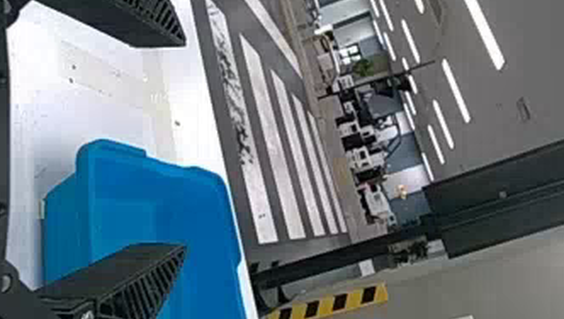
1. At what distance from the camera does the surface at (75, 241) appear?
0.298 m, roughly.
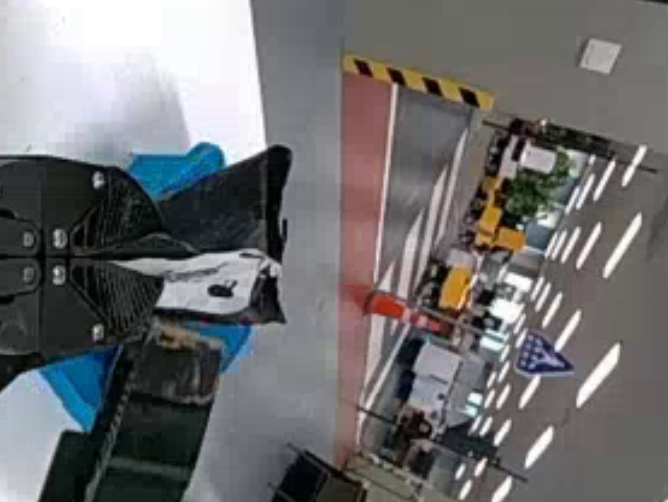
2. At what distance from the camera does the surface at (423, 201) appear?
5.783 m, roughly.
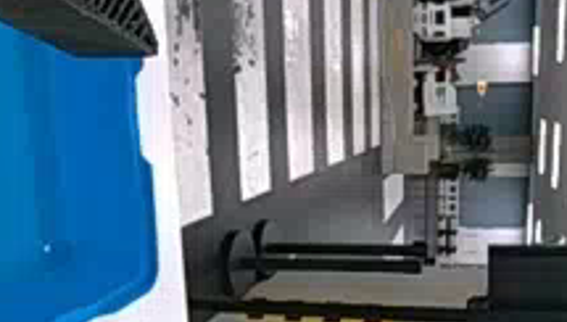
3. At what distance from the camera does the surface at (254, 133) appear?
3.003 m, roughly.
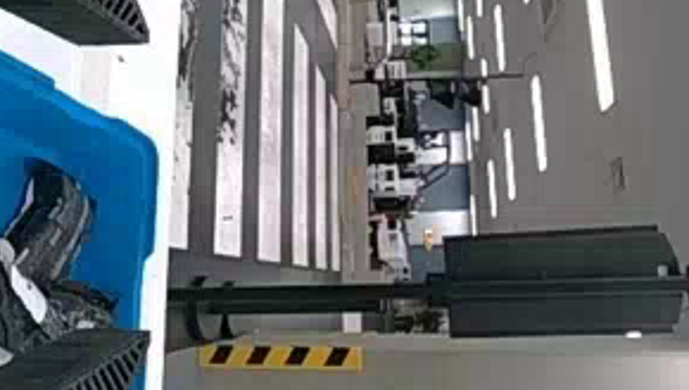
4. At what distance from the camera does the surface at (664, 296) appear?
1.587 m, roughly.
